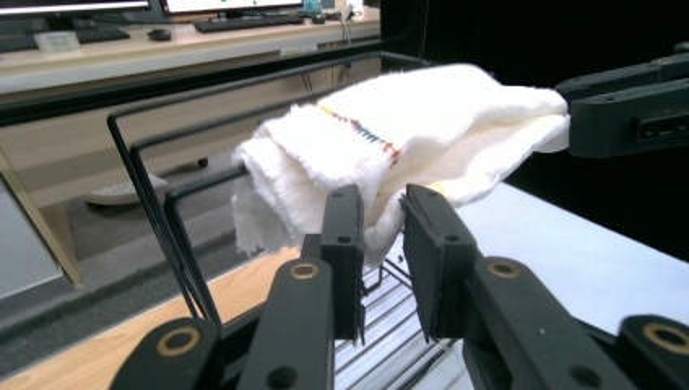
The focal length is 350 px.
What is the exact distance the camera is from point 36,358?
40.86 inches

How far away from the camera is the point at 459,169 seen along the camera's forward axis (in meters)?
0.13

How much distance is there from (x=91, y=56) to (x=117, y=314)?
0.82m

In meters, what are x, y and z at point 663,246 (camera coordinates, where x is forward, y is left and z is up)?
(1.062, -0.967, -0.155)

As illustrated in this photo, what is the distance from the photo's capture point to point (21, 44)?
109.0 centimetres

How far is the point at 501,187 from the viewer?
0.60m

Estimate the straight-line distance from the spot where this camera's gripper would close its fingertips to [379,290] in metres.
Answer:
0.33

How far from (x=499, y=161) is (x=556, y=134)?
0.110ft

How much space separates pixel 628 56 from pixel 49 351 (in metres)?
1.91

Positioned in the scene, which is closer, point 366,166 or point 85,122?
point 366,166

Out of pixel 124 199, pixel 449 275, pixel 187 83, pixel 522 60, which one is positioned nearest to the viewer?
pixel 449 275

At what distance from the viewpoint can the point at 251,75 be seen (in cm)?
100.9

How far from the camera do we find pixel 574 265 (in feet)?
1.46

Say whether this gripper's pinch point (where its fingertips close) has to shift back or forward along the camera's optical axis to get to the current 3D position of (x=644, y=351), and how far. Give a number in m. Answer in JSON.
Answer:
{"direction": "back", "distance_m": 0.064}

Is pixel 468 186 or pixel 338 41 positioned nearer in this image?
pixel 468 186

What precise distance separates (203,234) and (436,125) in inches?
59.58

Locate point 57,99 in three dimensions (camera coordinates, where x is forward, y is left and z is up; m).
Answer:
(0.761, 0.626, 0.207)

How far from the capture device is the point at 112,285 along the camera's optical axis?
126.9 centimetres

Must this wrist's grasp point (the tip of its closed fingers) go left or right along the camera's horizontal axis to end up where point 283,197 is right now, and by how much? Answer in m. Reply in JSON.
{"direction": "left", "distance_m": 0.031}

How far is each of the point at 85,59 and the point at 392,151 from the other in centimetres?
125.2

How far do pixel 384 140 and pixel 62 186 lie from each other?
1.38 m

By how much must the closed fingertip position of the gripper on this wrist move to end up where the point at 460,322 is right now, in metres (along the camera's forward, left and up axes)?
(-0.038, -0.015, -0.020)

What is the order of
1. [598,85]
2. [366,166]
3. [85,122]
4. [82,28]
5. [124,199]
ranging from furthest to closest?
[124,199] → [82,28] → [85,122] → [598,85] → [366,166]

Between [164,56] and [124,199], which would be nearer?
[164,56]

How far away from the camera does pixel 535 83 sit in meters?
1.25

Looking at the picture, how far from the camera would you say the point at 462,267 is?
72 mm

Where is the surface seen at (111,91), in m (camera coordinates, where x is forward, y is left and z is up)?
(0.813, 0.543, 0.240)
